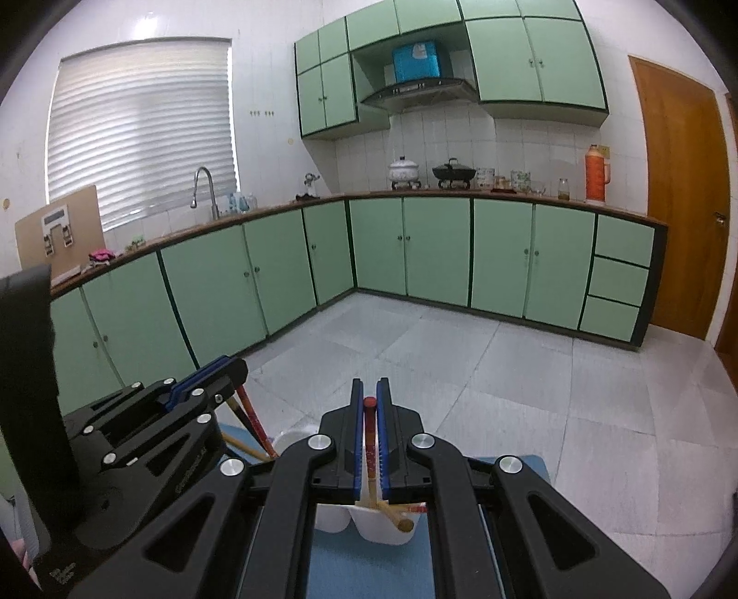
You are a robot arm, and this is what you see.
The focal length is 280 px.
what depth is point (484, 332) at
Answer:
5.1 feet
Looking at this photo, what's the depth of point (188, 168)?
Answer:
4.7 feet
I need to know which is nearer the camera, point (530, 164) or point (246, 522).
Answer:
point (246, 522)
From the camera, how far is point (431, 304)?
Answer:
6.4 feet
